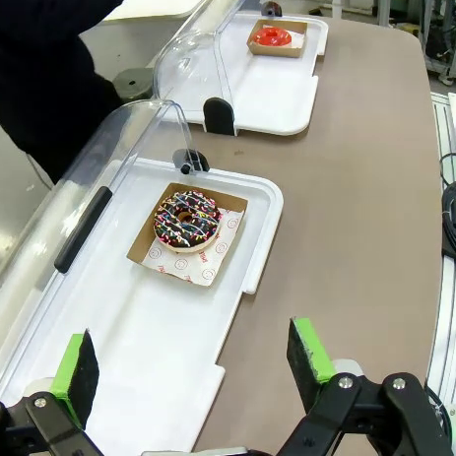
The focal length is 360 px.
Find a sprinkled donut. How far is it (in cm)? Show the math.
Position in the image: (188, 217)
Endpoints: (172, 250), (200, 193)
Span in the image = √((200 − 172)² + (250 − 193)²) = 64 px
True span ≈ 9.1 cm
Distance from the camera = focal length × true span ÷ span in the image = 360 × 9.1 ÷ 64 = 51.2 cm
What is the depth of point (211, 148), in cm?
61.8
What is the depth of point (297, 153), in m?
0.573
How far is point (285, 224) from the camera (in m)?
0.507
